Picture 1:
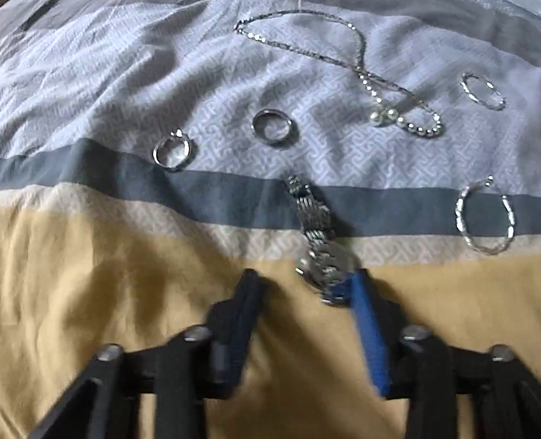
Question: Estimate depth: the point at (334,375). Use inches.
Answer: It's roughly 3.7 in from the lens.

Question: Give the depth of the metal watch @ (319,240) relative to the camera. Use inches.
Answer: Maybe 4.7 in.

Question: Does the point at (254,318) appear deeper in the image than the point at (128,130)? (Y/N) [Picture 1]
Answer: N.

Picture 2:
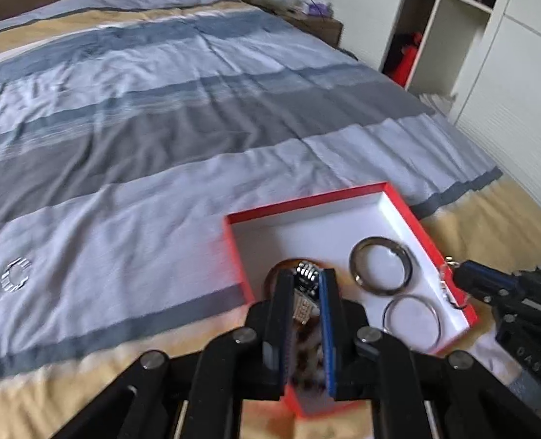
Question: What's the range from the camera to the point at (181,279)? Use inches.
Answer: 11.2 in from the camera.

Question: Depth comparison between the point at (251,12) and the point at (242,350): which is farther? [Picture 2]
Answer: The point at (251,12) is farther.

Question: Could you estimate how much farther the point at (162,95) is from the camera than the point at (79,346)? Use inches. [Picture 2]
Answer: Close to 11.1 in.

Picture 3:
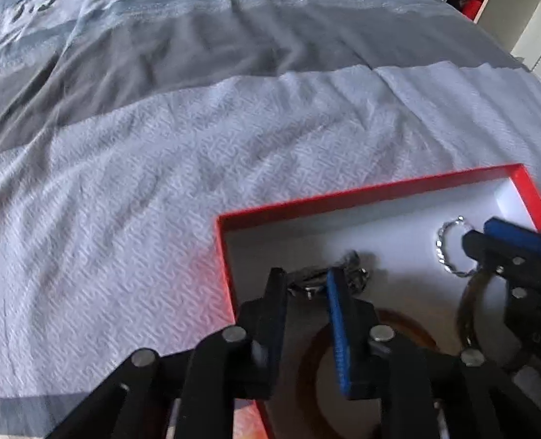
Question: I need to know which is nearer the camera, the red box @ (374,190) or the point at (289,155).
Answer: It's the red box @ (374,190).

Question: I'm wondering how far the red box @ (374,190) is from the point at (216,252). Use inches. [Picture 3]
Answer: Roughly 3.3 in in a straight line.

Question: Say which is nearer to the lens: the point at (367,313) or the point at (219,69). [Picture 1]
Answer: Pretty sure it's the point at (367,313).

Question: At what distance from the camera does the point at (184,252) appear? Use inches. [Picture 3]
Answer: The point at (184,252) sits about 5.9 in away.

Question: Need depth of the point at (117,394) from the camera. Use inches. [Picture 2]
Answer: Approximately 2.0 in.

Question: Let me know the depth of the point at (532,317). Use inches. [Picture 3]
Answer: The depth is 3.3 in.

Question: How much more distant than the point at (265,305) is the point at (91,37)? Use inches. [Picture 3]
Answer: Roughly 6.1 in.

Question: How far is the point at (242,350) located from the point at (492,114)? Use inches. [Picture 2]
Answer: Approximately 52.2 in.

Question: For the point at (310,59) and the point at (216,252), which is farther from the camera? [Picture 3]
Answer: The point at (310,59), I'd say.

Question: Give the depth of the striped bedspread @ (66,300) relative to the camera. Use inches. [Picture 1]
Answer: It's about 3.9 in away.

